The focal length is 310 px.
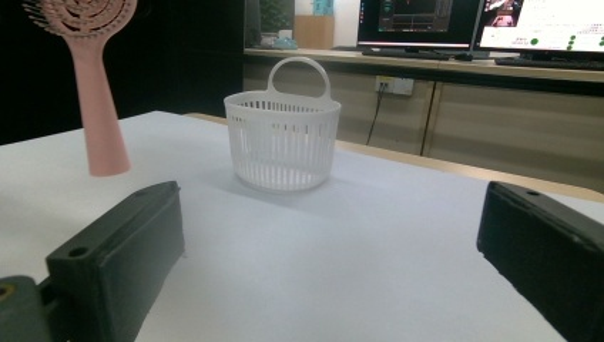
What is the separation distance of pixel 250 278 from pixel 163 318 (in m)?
0.06

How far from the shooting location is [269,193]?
353mm

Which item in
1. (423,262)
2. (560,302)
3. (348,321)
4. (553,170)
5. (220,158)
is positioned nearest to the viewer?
(560,302)

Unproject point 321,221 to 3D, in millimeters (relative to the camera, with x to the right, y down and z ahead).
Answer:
(19, 50, 302)

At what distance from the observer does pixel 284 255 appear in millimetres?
256

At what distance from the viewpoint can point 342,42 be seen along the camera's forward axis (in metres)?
2.54

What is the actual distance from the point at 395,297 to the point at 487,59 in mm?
1645

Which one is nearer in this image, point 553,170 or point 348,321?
point 348,321

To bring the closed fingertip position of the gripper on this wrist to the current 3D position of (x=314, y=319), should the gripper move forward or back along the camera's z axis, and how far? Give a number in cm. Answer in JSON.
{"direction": "forward", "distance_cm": 8.7}

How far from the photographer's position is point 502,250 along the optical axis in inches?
3.22

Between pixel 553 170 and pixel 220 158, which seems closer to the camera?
pixel 220 158

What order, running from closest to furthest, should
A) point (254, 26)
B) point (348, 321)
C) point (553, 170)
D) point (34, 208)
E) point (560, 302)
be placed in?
point (560, 302), point (348, 321), point (34, 208), point (553, 170), point (254, 26)

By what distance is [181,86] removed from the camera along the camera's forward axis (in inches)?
53.41

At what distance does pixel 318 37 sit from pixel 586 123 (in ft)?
5.68

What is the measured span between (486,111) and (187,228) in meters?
1.42

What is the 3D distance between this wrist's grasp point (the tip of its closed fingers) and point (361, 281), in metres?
0.14

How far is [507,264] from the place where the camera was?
8.0 cm

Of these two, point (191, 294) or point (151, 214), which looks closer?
point (151, 214)

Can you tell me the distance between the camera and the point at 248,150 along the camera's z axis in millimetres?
348

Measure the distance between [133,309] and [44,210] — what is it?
1.089ft

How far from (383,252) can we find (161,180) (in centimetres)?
27.2

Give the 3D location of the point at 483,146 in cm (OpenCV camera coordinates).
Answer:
(81.8, -10.9, 138.3)

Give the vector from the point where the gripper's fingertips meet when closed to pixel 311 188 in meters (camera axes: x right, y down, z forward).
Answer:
(0.003, 0.015, 0.250)

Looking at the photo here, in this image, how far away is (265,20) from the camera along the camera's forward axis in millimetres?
2264

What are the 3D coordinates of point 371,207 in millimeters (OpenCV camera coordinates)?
(74, 39, 328)

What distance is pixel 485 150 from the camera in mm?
1387

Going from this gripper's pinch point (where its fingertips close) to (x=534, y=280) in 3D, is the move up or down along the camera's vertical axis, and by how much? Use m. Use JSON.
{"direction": "down", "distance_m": 0.019}
